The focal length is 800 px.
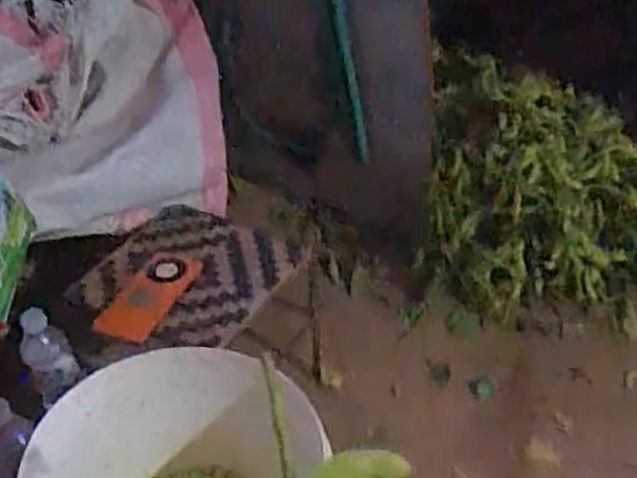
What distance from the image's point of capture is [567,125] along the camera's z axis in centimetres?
118.7

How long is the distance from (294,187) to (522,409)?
49.9 cm

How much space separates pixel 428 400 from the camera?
1.188 meters

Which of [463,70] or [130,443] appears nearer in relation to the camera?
[130,443]

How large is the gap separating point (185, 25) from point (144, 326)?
44.2 cm

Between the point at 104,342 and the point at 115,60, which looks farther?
the point at 115,60

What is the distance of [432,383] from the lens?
3.933 ft

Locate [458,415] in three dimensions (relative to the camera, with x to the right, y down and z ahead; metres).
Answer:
(0.200, 0.254, 1.176)

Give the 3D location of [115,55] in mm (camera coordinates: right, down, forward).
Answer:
(-291, -263, 1128)

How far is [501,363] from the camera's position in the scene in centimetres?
120.4

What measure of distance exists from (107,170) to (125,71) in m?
0.179

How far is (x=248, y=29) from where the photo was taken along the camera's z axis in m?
1.120

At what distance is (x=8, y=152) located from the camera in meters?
1.009

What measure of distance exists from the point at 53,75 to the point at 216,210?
287mm

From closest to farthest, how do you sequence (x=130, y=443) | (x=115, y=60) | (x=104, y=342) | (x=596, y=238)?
(x=130, y=443), (x=104, y=342), (x=115, y=60), (x=596, y=238)

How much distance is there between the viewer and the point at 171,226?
41.81 inches

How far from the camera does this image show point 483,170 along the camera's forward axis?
120.5 centimetres

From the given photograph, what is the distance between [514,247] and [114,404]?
66.8 centimetres

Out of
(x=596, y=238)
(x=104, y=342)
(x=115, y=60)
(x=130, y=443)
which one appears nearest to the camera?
(x=130, y=443)

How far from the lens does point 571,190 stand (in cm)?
121.1

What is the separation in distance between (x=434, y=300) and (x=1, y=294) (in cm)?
67.7

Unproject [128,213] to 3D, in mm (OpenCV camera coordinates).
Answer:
(-253, -34, 1044)
